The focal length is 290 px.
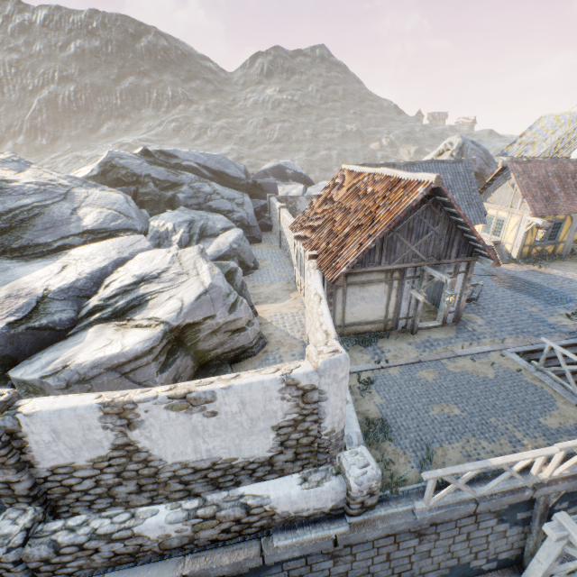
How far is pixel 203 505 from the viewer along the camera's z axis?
541cm

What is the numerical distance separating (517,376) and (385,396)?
456 cm

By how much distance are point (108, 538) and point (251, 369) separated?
5597mm

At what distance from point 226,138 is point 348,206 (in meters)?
65.3

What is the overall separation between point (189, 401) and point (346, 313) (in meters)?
7.04

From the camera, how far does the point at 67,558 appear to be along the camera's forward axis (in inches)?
197

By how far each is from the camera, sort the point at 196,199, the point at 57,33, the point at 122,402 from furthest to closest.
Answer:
the point at 57,33 → the point at 196,199 → the point at 122,402

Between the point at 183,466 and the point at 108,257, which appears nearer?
the point at 183,466

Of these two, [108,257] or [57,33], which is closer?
[108,257]

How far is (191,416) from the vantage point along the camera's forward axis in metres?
5.40

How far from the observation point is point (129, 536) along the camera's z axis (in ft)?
16.7

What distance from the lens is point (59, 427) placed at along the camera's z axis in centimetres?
497

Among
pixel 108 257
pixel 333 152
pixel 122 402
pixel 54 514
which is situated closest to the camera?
pixel 122 402

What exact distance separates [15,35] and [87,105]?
26.3 metres

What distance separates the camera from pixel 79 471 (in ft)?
17.9

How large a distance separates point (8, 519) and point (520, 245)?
24.0m

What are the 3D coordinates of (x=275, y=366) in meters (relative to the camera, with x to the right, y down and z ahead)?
(-0.26, 1.55, 5.72)

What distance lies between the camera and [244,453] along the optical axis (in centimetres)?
610

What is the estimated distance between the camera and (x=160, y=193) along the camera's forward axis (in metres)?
21.8

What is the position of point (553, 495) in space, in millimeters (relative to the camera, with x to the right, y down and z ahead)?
(6263, 4897, 6828)

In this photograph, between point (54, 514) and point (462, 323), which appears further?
point (462, 323)

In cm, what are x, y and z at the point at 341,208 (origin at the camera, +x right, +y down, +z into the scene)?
(222, -335, 1212)

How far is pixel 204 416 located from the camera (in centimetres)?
547
